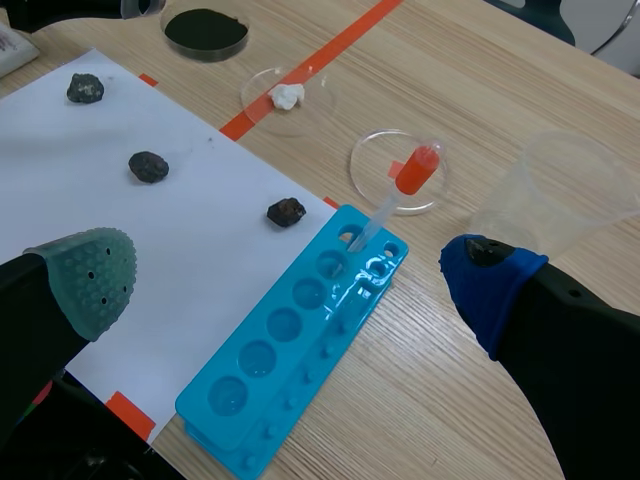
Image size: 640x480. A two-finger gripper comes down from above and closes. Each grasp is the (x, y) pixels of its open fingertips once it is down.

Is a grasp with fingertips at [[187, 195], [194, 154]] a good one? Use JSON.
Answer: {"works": false, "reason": "misses"}

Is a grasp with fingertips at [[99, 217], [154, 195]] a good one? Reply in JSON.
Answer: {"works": false, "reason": "misses"}

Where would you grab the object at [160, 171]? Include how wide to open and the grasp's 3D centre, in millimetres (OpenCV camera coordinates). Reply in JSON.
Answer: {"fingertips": [[117, 169], [182, 170]], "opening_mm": 51, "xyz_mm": [-143, -55, 316]}

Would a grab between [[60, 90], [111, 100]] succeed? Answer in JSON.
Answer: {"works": true}

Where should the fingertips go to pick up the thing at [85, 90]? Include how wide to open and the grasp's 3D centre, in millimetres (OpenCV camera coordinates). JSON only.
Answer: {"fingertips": [[72, 120], [106, 70]], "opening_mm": 65, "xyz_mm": [-210, -128, 345]}

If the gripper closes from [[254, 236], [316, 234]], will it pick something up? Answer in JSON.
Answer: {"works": false, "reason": "slips"}

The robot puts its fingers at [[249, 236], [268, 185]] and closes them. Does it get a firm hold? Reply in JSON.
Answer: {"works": false, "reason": "slips"}

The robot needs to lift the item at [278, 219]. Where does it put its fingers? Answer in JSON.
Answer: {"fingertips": [[277, 243], [294, 191]]}

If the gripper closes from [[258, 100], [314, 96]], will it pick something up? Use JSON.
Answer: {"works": true}

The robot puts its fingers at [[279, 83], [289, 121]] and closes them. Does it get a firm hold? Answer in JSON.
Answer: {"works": true}

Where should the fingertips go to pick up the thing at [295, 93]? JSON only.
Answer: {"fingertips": [[287, 78], [287, 126]]}

